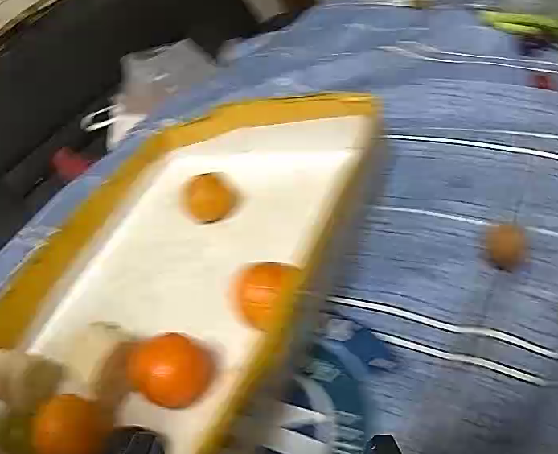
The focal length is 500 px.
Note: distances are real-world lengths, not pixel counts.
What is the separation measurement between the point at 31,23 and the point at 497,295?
1.277m

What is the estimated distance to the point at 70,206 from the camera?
0.400 m

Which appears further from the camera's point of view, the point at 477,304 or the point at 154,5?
the point at 154,5

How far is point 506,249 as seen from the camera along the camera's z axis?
0.213 m

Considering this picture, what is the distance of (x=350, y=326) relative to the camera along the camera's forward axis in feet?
0.738

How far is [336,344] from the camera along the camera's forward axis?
0.219 metres

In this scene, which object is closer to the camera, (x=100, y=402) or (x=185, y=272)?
(x=100, y=402)

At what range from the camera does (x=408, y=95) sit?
0.369 m

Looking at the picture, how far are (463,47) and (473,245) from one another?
27.1 cm

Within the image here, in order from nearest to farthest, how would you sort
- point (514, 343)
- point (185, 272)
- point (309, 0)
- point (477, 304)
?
point (514, 343), point (477, 304), point (185, 272), point (309, 0)

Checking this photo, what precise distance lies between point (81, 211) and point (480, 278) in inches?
10.25

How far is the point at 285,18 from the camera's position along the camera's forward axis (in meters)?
1.402

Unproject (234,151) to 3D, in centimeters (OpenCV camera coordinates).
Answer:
(-3.3, -5.7, 36.9)

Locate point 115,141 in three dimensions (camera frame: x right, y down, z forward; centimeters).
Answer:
(-32.1, -17.9, 94.0)

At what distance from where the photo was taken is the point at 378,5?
1.887 ft

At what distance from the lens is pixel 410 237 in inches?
10.18

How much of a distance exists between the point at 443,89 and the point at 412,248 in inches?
6.89

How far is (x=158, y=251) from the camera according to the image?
0.318 m

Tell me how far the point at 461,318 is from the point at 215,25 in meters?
1.282

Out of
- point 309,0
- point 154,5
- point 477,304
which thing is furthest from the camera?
point 309,0

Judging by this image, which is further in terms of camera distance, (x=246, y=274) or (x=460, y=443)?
(x=246, y=274)

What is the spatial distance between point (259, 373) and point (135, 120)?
30.57 inches

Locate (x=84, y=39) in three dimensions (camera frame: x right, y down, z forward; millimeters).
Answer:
(-465, -480, 1092)
